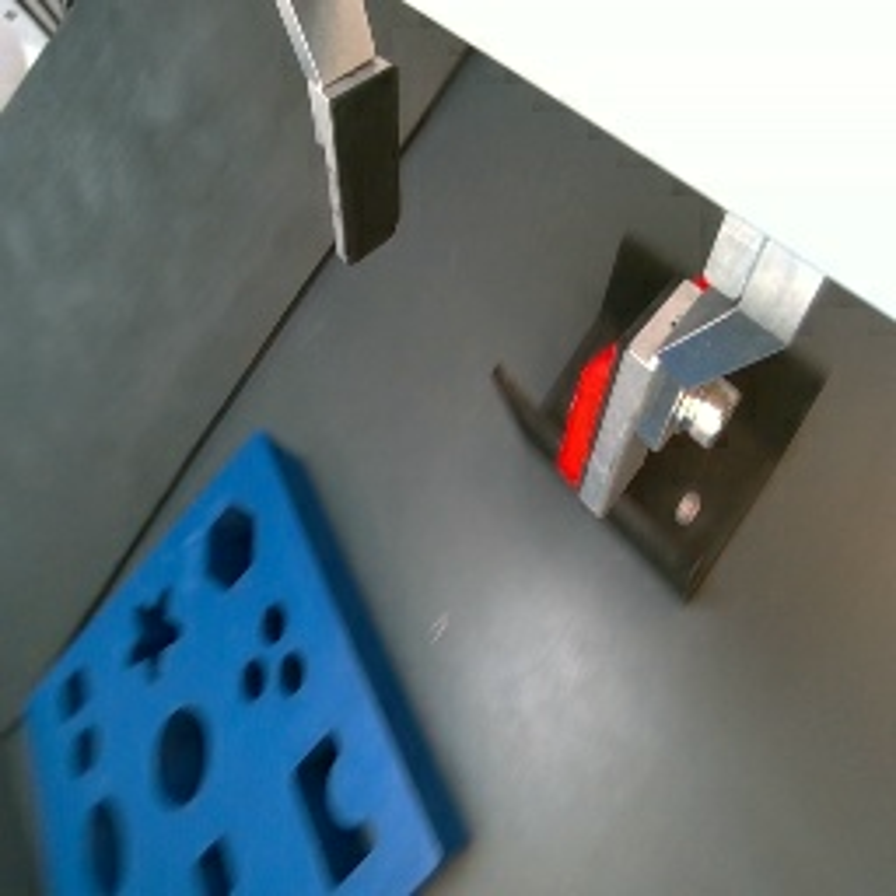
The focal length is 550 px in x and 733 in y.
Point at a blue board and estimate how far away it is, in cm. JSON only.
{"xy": [232, 719], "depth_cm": 32.0}
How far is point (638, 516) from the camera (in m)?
0.256
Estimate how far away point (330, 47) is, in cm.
13.9
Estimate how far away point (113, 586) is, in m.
0.449
